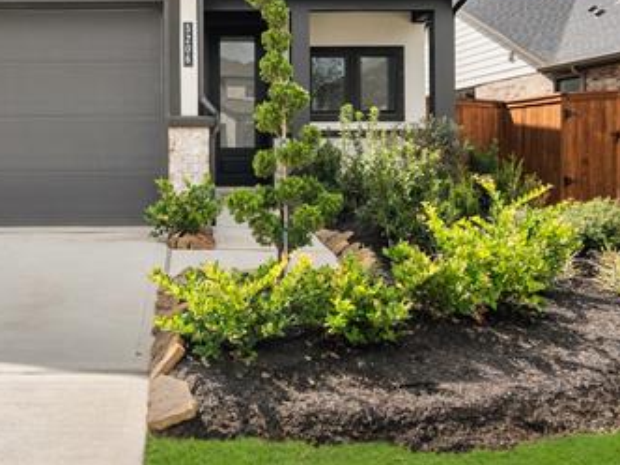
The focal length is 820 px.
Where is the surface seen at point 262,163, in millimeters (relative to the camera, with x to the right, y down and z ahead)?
(-374, -514, 5969)

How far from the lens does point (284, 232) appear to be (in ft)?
19.4

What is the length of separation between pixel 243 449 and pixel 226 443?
10 cm

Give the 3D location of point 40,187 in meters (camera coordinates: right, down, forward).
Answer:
(-3.31, -0.55, 9.66)

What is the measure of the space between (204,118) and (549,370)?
5.64 meters

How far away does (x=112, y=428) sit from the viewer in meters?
4.11

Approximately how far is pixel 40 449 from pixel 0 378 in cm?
97

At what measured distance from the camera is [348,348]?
4.98 m

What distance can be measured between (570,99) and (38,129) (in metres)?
9.10

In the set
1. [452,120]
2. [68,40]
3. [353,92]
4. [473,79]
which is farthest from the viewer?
[473,79]

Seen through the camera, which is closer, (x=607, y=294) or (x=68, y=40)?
(x=607, y=294)

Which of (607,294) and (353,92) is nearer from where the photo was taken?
(607,294)

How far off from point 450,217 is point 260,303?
342cm

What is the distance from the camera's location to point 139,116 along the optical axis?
9748 mm

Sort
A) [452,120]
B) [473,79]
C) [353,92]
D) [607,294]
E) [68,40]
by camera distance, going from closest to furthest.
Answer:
[607,294] < [68,40] < [452,120] < [353,92] < [473,79]

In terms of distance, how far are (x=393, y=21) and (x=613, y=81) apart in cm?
639

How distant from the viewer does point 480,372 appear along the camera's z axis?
15.9 ft

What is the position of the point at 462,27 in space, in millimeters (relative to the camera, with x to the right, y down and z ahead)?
(4490, -6333, 25492)

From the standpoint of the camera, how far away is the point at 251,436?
4140mm

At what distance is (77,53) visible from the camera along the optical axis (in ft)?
31.5

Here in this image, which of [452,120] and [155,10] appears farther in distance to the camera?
[452,120]

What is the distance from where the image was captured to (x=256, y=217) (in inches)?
233

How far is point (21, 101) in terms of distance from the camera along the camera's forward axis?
9.54 m
